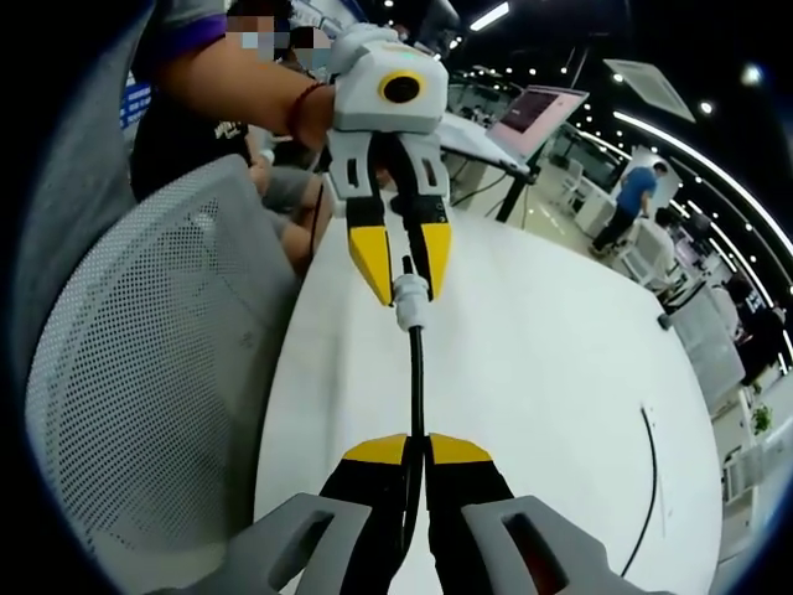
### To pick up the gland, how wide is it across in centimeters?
1.9

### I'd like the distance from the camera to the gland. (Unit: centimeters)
15.3

